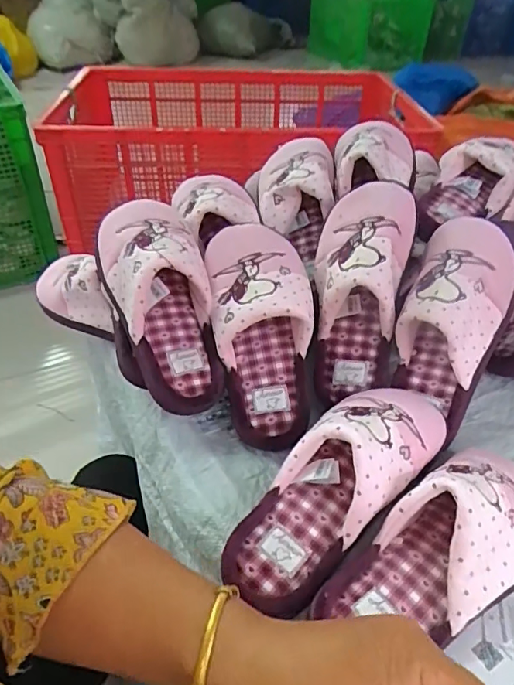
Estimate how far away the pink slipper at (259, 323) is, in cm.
51.1
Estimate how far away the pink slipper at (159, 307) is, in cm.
49.8
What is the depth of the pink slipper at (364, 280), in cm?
52.7
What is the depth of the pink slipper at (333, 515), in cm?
41.4
